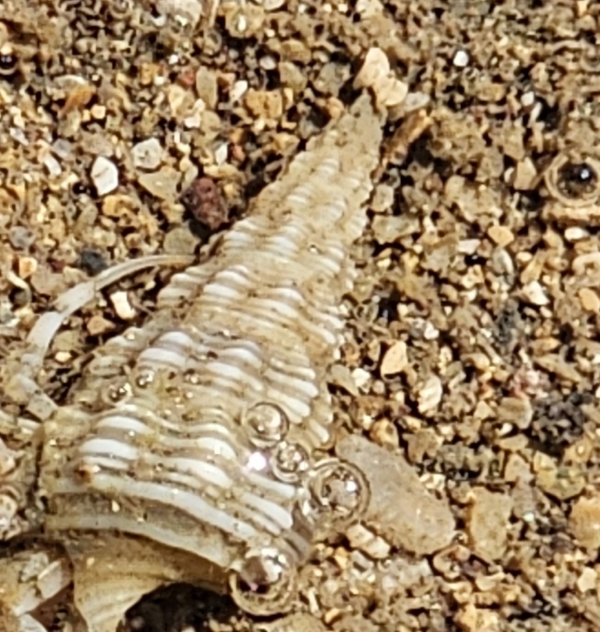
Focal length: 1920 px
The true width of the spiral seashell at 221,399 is 0.5 inches.
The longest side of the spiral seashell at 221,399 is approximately 1.0 inches.
